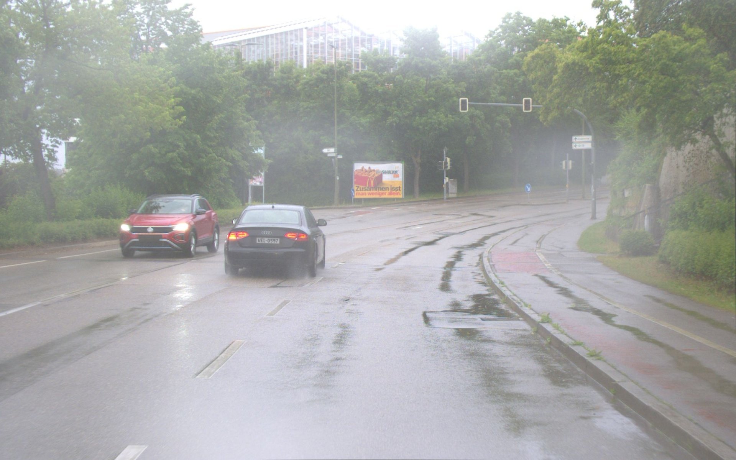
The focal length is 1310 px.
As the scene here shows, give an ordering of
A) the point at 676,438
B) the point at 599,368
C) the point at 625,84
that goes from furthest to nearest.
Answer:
1. the point at 625,84
2. the point at 599,368
3. the point at 676,438

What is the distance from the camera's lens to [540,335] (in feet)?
50.0

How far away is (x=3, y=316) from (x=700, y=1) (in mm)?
13596

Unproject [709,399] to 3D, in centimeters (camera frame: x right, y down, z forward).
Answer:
(246, 124, 941)

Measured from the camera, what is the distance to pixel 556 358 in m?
13.0

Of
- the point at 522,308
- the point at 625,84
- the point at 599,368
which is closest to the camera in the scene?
the point at 599,368

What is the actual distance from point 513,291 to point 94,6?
20.4m

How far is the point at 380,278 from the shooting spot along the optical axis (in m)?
24.8

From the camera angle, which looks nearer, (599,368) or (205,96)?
(599,368)

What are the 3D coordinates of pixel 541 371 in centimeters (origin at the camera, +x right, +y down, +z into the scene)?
(160, 132, 1195)

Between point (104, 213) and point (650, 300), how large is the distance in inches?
1001

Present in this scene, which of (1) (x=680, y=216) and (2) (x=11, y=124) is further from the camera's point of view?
(2) (x=11, y=124)

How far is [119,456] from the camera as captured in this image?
773 centimetres

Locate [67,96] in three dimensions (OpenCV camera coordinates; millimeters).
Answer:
(-8471, -3645, 37362)

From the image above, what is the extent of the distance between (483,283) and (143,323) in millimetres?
10071

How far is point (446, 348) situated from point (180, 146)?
118 ft

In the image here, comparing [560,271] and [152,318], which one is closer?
[152,318]

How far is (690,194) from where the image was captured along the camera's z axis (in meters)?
28.9

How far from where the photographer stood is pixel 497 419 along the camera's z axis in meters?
9.25

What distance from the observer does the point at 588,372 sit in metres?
11.9

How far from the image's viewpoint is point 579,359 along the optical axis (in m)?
12.8

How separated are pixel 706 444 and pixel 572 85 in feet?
47.2

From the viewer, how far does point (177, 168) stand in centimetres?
4838
